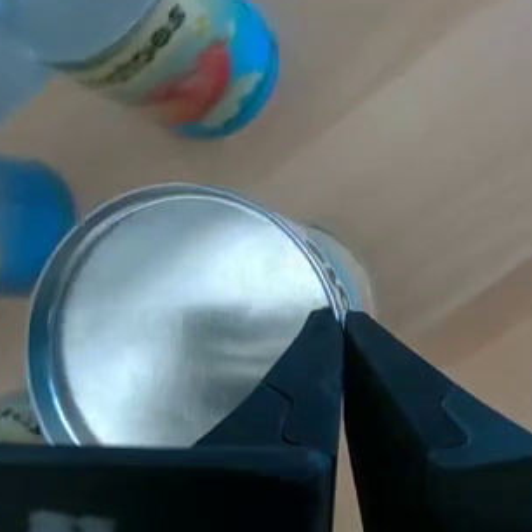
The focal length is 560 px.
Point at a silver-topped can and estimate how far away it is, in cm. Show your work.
Position in the image: (185, 284)
Opposite edges: (35, 407), (286, 221)
Span in the image = sqrt((286 - 35)^2 + (407 - 221)^2) = 312 px
Real span ≈ 7.1 cm
Distance = focal length * real span / span in the image = 560 * 7.1 / 312 = 12.7 cm
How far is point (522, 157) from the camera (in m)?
0.215
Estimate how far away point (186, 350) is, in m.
0.126
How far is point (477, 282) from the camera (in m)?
0.218
